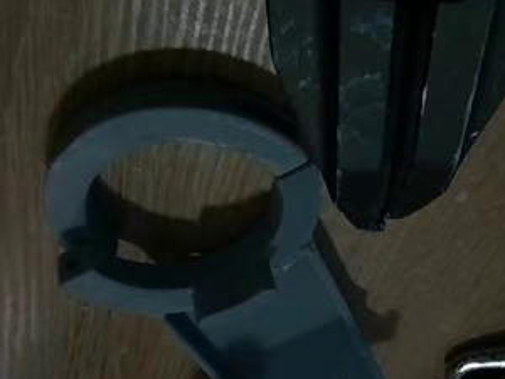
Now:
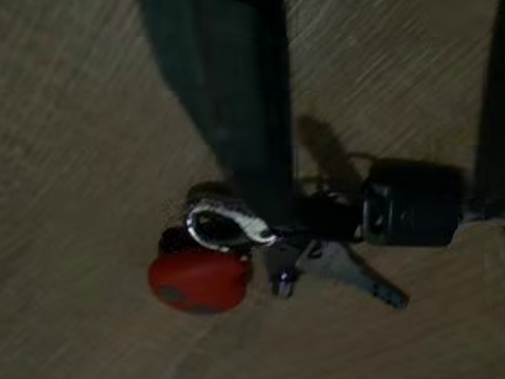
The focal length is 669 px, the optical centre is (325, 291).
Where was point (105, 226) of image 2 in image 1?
out of view
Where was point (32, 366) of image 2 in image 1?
out of view
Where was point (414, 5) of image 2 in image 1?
out of view
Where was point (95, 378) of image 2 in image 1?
out of view
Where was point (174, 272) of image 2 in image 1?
out of view
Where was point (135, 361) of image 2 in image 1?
out of view
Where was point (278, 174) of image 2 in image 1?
on the gripper
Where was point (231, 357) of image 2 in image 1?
out of view
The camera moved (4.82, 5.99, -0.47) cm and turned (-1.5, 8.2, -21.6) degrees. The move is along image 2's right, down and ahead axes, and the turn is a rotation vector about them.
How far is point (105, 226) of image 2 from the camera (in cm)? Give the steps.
Match in image 1: out of view, so can't triangulate
Depth: about 26.2 cm
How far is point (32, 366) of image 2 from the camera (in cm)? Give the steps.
Match in image 1: out of view, so can't triangulate
Depth: about 37.1 cm
